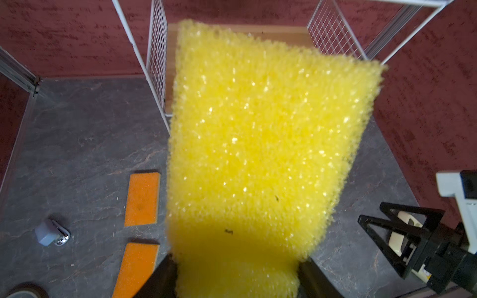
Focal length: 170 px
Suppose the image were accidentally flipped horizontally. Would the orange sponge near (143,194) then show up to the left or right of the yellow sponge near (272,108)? right
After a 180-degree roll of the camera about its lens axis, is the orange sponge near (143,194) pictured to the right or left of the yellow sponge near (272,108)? right
